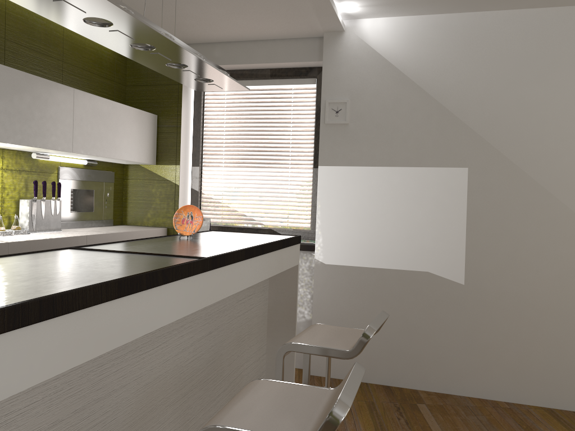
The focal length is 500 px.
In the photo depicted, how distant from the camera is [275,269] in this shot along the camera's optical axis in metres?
2.86

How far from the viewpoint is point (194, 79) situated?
8.62 ft

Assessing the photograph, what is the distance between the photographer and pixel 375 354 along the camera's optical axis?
12.4 ft

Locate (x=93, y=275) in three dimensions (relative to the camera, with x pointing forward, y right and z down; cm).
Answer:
(148, -58, 18)

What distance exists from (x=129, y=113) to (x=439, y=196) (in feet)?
8.11

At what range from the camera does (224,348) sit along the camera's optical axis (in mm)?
2721

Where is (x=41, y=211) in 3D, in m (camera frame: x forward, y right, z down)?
(3.34, -1.65, -0.03)

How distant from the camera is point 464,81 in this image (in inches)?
140

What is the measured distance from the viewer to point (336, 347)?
7.13ft

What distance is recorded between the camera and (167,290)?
1.67m

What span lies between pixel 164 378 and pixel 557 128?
298 centimetres

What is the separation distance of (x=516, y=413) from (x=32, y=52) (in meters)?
4.08

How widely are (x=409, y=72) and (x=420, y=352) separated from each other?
6.77ft

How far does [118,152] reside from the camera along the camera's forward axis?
383 cm

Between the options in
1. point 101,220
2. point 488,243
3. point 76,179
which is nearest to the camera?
point 488,243

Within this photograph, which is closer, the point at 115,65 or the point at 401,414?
the point at 401,414

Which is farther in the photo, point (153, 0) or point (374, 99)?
point (374, 99)

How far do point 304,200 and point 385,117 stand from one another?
99 centimetres

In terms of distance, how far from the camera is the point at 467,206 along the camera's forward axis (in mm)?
3569

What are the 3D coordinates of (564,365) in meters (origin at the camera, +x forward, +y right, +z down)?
(3.42, 1.90, 1.03)

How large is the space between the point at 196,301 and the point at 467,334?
2423 mm

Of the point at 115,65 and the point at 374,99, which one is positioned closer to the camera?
the point at 374,99

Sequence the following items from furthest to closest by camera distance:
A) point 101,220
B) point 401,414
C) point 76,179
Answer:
point 101,220 > point 76,179 > point 401,414
